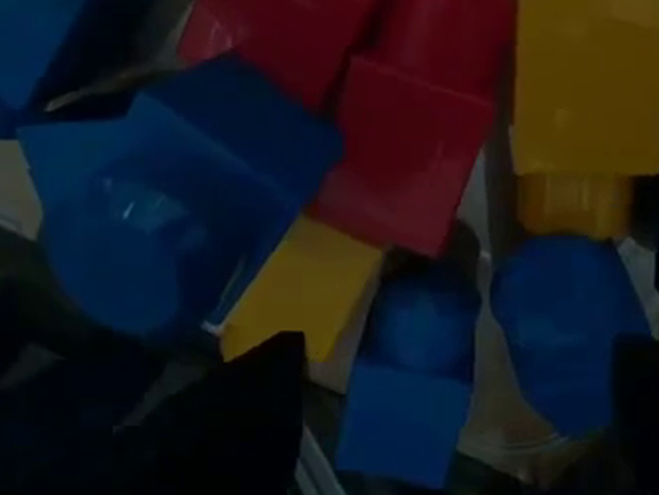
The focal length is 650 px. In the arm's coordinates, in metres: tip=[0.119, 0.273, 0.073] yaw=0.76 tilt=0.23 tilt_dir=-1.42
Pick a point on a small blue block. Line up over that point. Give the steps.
Small blue block: at (408, 398)
Going straight down, the gripper lands at: (481, 169)
Offset right in the picture: about -0.014 m
Offset up in the picture: about -0.050 m
Picture right, in the arm's axes = (cos(yaw), sin(yaw)) = (cos(0.76), sin(0.76)) = (0.725, 0.689)
Picture up, in the arm's axes = (-sin(yaw), cos(yaw)) = (-0.689, 0.725)
Move = offset right * picture right + offset up * picture up = -0.014 * (0.725, 0.689) + (-0.050) * (-0.689, 0.725) = (0.024, -0.046) m
New position = tip + move = (0.119, 0.273) + (0.024, -0.046) = (0.143, 0.227) m
Distance to move = sqrt(0.024^2 + (-0.046)^2) = 0.052 m
Lined up to begin with (within 0.02 m)? 0.052 >= 0.02, so no
